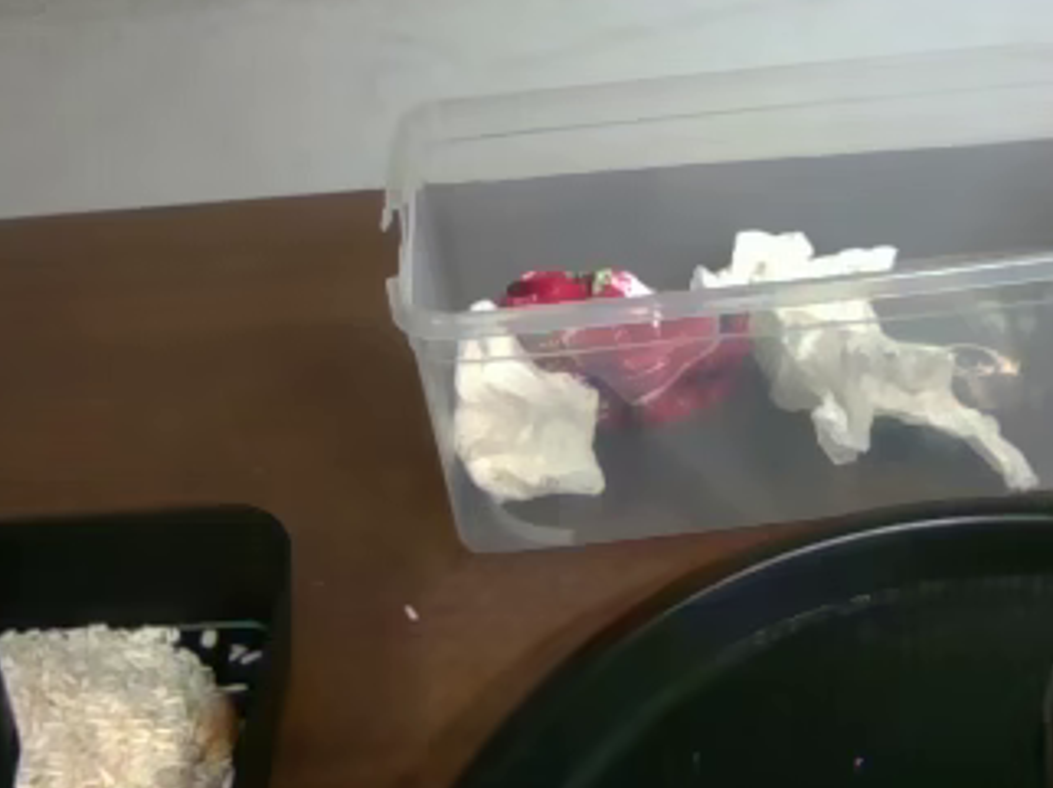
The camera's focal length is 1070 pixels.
1. Measure the width of the white tissue at column 528, row 410 from the image.
Options: 2.6 cm | 4.3 cm
4.3 cm
2. How far does the camera sit from the white tissue at column 528, row 410?
Options: 106.3 cm | 57.7 cm | 31.4 cm
31.4 cm
